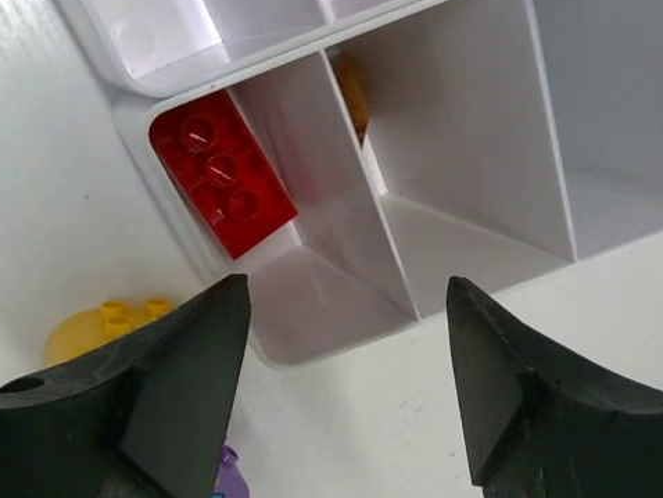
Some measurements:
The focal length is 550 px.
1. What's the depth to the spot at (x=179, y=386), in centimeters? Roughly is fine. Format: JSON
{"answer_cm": 10}
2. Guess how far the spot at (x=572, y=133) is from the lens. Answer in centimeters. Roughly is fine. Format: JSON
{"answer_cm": 20}
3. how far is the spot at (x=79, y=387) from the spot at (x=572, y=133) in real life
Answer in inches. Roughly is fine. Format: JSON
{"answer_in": 8}
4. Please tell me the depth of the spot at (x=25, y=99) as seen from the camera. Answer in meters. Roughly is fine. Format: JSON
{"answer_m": 0.19}
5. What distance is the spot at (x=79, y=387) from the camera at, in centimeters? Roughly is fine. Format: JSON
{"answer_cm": 8}
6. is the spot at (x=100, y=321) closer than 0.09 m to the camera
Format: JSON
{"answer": false}
